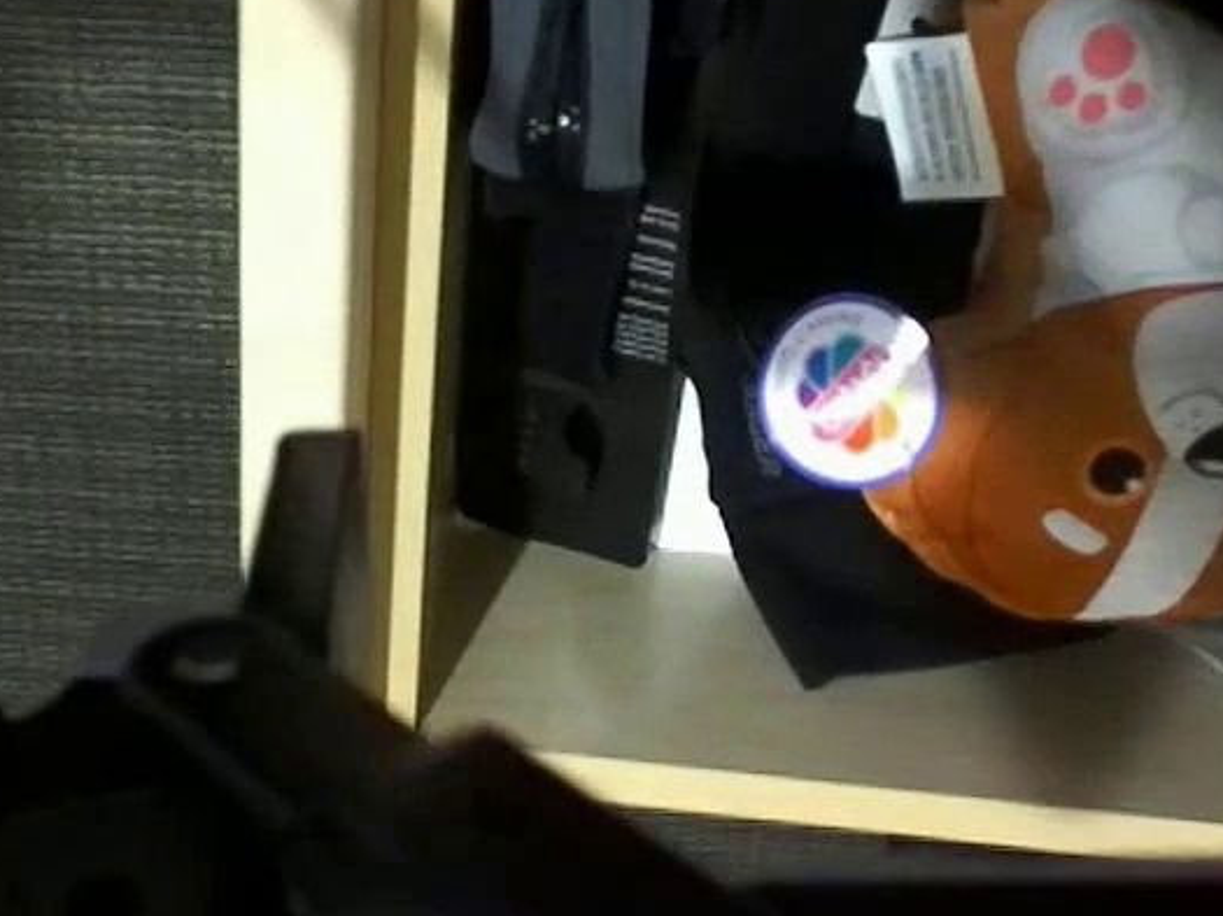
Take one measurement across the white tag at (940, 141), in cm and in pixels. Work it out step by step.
Physical size ≈ 3.2 cm
Edge pixels: (913, 37), (955, 199)
Apparent size = √((955 − 913)² + (199 − 37)²) = 167 px
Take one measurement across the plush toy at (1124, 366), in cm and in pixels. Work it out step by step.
Physical size ≈ 11.4 cm
Edge pixels: (1055, 619), (1216, 32)
Apparent size = √((1216 − 1055)² + (619 − 32)²) = 609 px
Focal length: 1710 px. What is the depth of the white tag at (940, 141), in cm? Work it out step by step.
Depth = focal length × physical size ÷ apparent size = 1710 × 3.2 ÷ 167 = 32.8 cm
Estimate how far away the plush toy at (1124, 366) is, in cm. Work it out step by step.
Depth = focal length × physical size ÷ apparent size = 1710 × 11.4 ÷ 609 = 32.0 cm
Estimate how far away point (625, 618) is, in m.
0.406
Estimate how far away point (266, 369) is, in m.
0.295
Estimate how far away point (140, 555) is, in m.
1.135
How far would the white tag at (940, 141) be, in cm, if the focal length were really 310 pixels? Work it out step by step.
Depth = focal length × physical size ÷ apparent size = 310 × 3.2 ÷ 167 = 5.9 cm
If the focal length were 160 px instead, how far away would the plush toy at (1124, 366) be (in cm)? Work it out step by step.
Depth = focal length × physical size ÷ apparent size = 160 × 11.4 ÷ 609 = 3.0 cm
